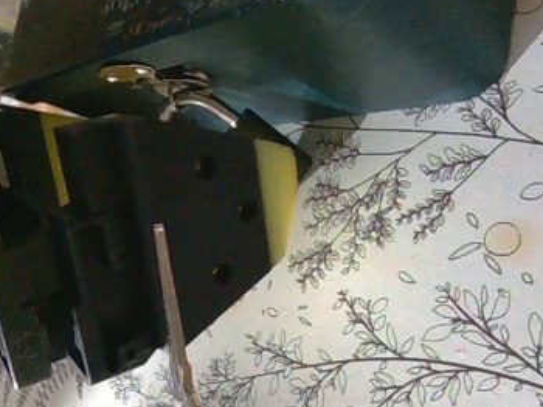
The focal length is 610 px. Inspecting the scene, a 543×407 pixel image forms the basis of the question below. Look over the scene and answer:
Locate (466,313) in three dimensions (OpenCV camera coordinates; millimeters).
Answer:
(50, 29, 163)

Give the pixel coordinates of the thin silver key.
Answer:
[176,336]

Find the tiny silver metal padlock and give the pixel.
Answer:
(165, 90)

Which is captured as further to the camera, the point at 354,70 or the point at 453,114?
the point at 453,114

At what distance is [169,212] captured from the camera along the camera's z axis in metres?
0.149

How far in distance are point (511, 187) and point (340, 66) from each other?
5.5 centimetres

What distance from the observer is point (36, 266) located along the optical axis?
0.457 feet

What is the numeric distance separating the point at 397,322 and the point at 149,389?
114mm

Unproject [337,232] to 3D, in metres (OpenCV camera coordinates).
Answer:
(0.020, 0.009, 0.196)

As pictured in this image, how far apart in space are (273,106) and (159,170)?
0.189ft

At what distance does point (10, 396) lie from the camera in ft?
1.042

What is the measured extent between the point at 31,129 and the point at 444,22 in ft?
0.326

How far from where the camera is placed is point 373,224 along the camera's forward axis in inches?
7.42

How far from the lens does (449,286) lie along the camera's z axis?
0.168 metres

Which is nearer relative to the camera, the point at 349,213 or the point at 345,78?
the point at 345,78

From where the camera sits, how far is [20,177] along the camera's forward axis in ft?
0.461

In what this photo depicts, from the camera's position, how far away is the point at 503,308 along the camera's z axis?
15.7 centimetres

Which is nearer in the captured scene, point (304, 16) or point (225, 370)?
point (304, 16)

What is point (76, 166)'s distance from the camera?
5.47 inches
